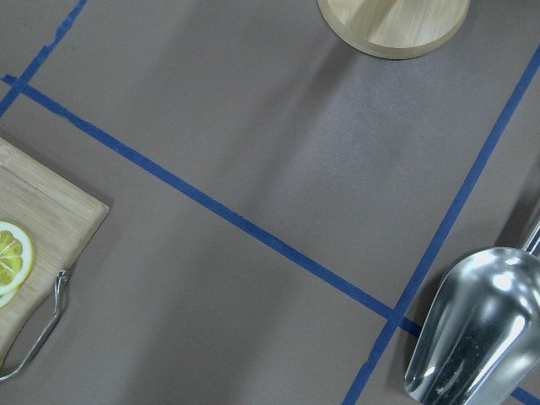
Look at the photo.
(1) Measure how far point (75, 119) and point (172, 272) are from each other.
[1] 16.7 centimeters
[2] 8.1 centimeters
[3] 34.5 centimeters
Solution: [1]
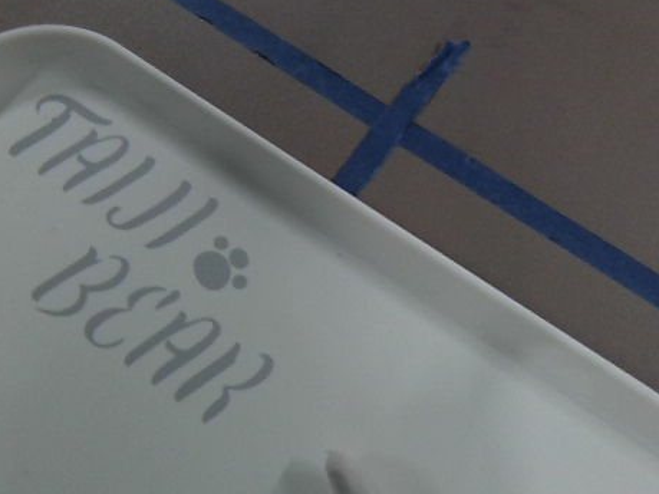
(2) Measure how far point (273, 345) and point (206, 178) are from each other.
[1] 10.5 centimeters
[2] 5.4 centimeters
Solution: [2]
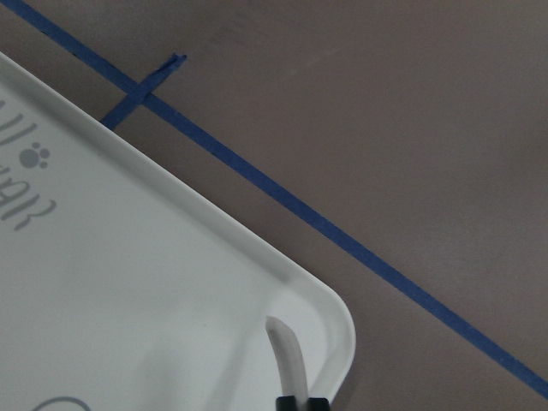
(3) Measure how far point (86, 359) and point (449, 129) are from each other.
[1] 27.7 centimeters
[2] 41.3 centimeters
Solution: [1]
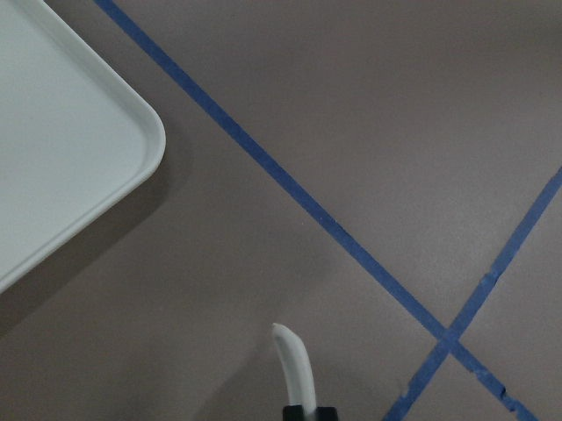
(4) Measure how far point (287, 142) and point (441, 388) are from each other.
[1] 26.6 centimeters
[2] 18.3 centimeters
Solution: [2]
